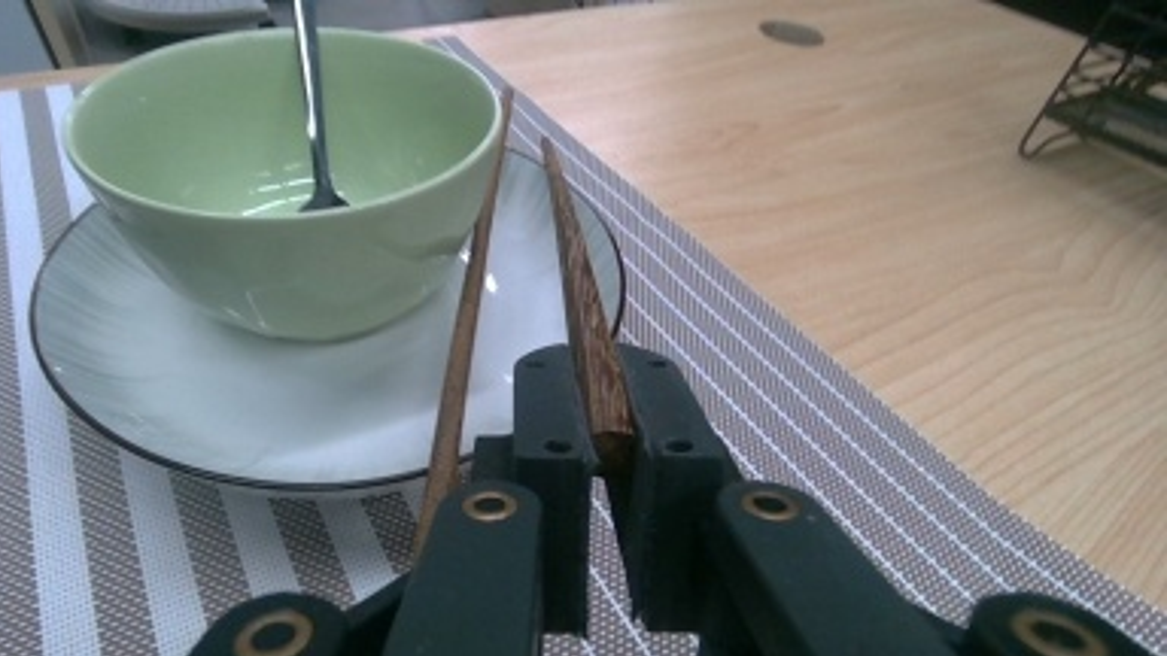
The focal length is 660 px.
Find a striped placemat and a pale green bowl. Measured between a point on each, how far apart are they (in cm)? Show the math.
Striped placemat: pixel (68, 554), depth ≈ 16.8 cm
Pale green bowl: pixel (183, 141), depth ≈ 21.6 cm
Gap across the image ≈ 12.3 cm
Depth gap = 21.6 - 16.8 = 4.8 cm
Total distance = sqrt(gap across the image^2 + depth gap^2) = sqrt(12.3^2 + 4.8^2) = 13.2 cm
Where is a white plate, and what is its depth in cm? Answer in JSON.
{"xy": [259, 414], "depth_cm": 19.5}
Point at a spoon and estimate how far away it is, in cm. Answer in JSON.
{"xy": [323, 189], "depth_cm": 22.7}
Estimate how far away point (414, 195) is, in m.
0.163
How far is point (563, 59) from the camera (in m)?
0.416
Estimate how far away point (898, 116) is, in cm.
39.9
